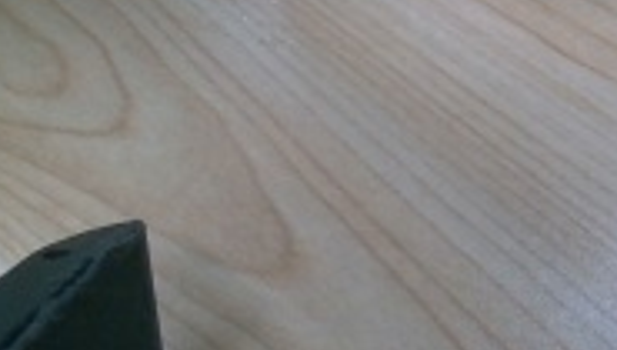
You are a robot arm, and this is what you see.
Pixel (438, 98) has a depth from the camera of 114 mm.
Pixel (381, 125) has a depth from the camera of 114 mm.
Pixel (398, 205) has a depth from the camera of 107 mm.
